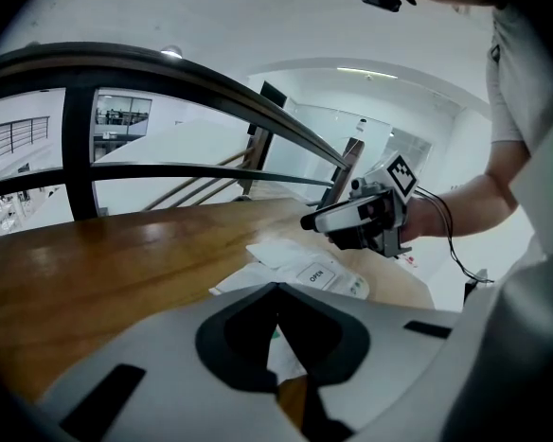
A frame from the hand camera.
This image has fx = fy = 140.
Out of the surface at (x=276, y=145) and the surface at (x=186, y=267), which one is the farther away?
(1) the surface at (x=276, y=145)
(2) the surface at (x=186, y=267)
(1) the surface at (x=276, y=145)

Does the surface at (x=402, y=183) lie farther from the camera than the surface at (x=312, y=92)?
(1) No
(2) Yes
(1) No

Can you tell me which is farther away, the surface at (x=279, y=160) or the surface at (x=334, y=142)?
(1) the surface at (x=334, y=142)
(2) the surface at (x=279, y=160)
(2) the surface at (x=279, y=160)

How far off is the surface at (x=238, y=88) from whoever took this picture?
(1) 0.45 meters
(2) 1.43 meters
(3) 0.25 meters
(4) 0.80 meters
(3) 0.25 meters

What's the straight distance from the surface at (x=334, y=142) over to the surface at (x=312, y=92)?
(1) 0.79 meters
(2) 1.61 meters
(2) 1.61 meters

